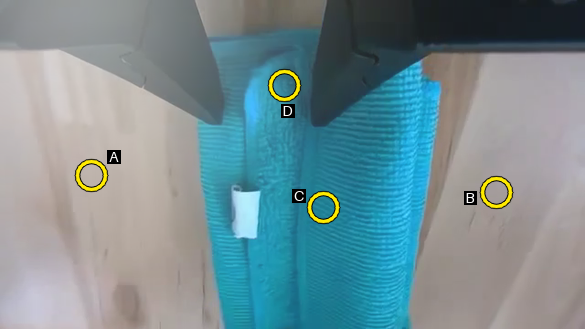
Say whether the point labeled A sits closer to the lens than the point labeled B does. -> Nope
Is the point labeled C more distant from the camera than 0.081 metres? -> Yep
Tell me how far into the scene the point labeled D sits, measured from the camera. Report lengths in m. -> ~0.103 metres
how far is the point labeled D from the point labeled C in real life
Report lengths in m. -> ~0.046 metres
